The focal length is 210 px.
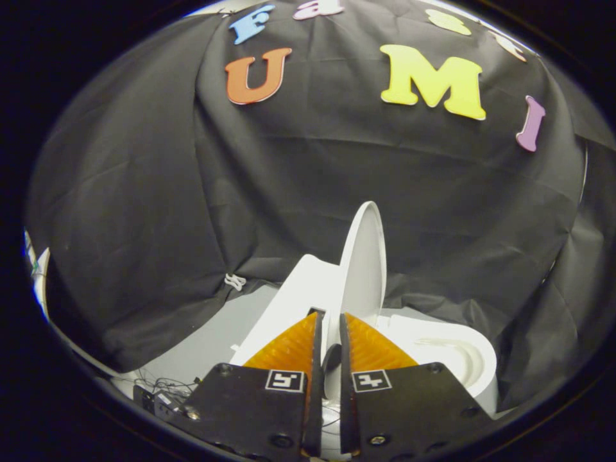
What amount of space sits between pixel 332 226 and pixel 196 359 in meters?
1.064

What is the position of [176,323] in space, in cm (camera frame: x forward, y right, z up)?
(82.8, -73.0, -55.1)

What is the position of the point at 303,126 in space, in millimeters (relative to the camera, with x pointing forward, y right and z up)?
(750, -31, 495)

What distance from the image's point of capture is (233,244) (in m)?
1.236

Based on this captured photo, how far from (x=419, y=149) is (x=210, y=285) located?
1.309 m

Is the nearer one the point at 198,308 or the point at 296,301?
the point at 296,301

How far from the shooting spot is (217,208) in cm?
108.8

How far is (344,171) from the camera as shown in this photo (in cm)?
81.4

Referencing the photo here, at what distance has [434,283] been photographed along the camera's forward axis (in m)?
0.958

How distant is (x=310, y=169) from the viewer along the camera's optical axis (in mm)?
867

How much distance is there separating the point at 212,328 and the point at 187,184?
0.856m

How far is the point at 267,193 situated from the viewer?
3.358 ft

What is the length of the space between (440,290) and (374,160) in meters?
0.886

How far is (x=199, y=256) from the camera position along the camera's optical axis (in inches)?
40.17

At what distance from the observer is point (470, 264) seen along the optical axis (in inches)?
31.28

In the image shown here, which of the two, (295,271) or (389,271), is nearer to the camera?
(295,271)

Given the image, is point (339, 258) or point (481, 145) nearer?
point (481, 145)
